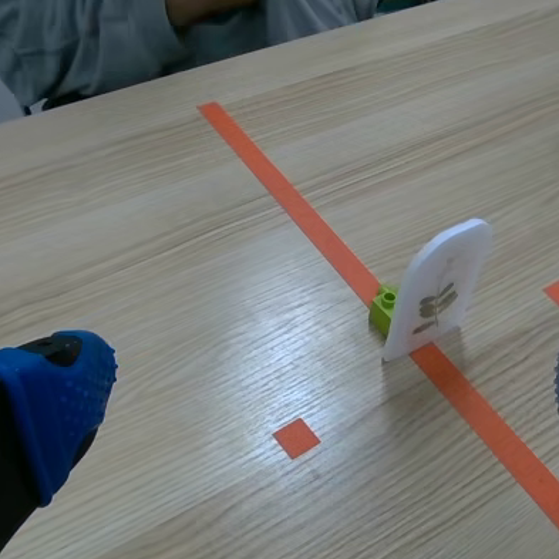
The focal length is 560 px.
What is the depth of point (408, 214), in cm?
43.8
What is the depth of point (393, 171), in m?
0.468
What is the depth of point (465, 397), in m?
0.343
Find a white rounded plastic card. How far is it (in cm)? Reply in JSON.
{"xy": [440, 278], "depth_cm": 31.0}
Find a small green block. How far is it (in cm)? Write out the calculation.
Location: (383, 300)
Opposite edges: (377, 328), (387, 286)
Span in the image = √((387 - 377)² + (328 - 286)²) = 43 px
Physical span ≈ 2.8 cm
Distance = focal length · physical span / span in the image = 560 · 2.8 / 43 = 36.5 cm
